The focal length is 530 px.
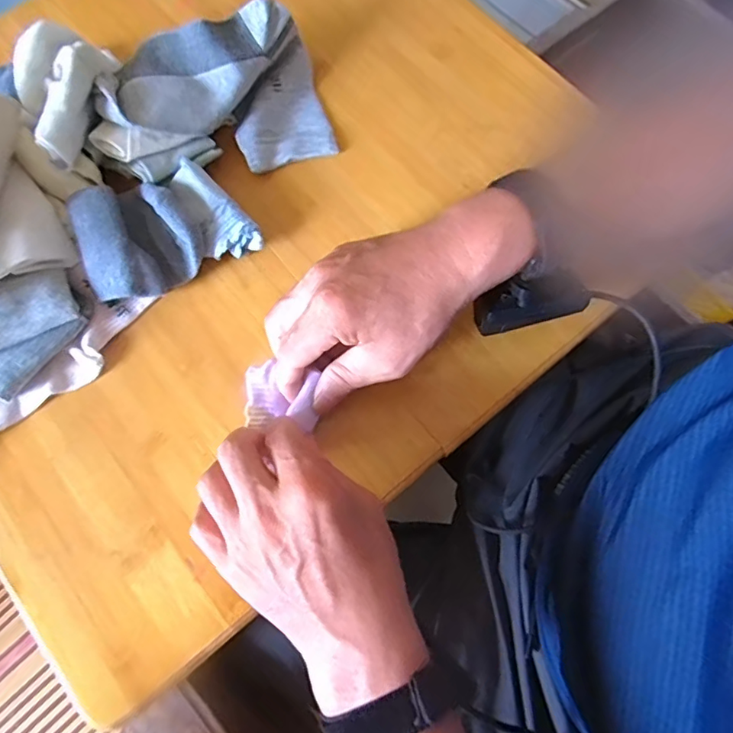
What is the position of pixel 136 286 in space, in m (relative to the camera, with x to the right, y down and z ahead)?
(-0.169, -0.059, 0.375)

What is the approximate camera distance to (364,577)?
0.28 metres

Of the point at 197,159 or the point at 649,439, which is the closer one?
the point at 649,439

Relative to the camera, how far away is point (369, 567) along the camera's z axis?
0.920 ft

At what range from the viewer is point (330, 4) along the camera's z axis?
48.8 cm

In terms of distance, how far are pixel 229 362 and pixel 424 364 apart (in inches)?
5.79

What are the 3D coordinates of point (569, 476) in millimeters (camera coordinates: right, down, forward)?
(167, 91, 448)

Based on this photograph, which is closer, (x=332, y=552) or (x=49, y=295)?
(x=332, y=552)

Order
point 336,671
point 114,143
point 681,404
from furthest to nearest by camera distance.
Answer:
point 114,143 > point 681,404 > point 336,671

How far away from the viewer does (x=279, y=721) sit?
39.6cm

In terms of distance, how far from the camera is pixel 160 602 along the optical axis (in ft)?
1.14

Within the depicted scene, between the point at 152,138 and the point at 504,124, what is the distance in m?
0.29

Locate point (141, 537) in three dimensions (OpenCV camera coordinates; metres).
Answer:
(-0.158, 0.120, 0.359)

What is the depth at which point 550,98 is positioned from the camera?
463mm

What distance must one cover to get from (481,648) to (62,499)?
13.52 inches

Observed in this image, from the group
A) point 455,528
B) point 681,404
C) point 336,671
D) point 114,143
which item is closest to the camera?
point 336,671

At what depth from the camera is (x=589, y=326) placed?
1.326 ft

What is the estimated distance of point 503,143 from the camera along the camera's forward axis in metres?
0.45

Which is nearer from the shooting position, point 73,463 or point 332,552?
point 332,552

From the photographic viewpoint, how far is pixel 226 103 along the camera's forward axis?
0.41 meters

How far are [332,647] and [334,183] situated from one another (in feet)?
1.11

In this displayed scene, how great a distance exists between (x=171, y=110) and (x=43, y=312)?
0.18 meters

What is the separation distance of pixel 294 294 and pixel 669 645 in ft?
0.94
